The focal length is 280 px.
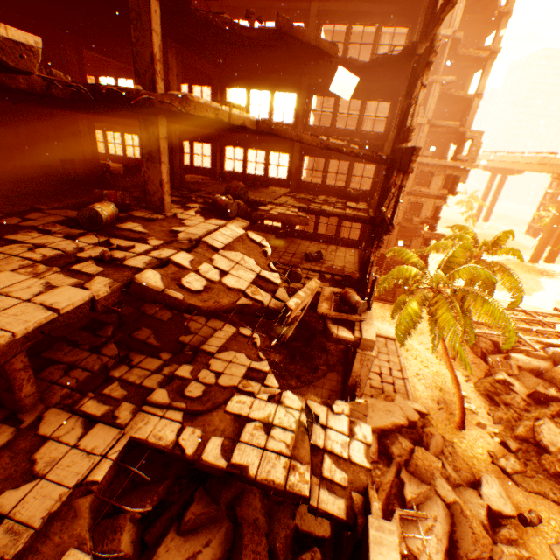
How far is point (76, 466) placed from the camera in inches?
191

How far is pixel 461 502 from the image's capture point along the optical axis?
38.9ft

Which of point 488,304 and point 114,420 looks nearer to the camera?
point 114,420

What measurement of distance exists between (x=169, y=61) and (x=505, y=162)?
263 ft

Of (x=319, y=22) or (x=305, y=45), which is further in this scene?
(x=319, y=22)

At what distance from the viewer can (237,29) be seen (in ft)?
31.9

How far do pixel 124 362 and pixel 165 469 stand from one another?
9.37 feet

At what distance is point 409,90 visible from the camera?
33.1ft

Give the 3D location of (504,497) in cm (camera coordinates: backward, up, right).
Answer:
(-1364, -1059, 1093)

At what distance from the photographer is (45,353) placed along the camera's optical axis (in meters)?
7.17

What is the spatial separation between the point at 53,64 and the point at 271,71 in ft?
31.4

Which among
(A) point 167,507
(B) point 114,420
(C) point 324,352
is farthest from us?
(C) point 324,352

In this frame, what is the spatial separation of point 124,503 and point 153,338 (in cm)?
403

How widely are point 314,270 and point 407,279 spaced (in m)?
7.13

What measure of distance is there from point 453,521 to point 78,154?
23.7 m

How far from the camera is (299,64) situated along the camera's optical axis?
1264cm

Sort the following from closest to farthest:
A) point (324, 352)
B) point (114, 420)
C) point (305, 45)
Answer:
point (114, 420), point (305, 45), point (324, 352)

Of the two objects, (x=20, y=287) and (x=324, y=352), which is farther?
(x=324, y=352)

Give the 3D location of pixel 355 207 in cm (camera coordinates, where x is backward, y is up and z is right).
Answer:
(-1385, 357, 374)

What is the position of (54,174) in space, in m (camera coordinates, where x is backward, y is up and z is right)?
(-11.44, 4.31, -9.20)

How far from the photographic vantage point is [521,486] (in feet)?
48.0

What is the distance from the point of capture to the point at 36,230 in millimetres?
6367

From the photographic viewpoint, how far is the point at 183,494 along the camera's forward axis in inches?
249
